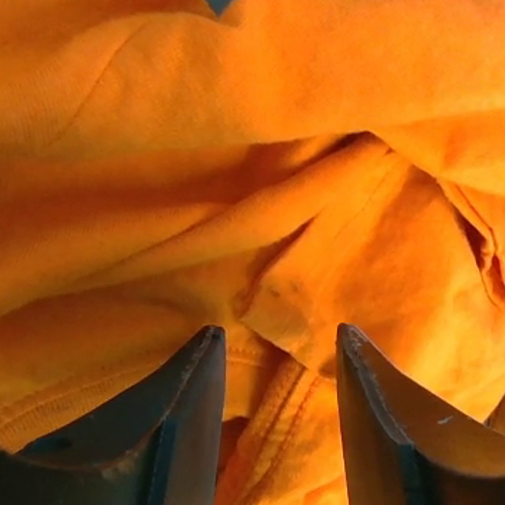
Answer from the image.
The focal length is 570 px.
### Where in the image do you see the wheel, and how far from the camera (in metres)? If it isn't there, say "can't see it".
can't see it

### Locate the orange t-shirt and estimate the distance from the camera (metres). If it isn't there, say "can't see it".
x=239, y=135, 0.107 m

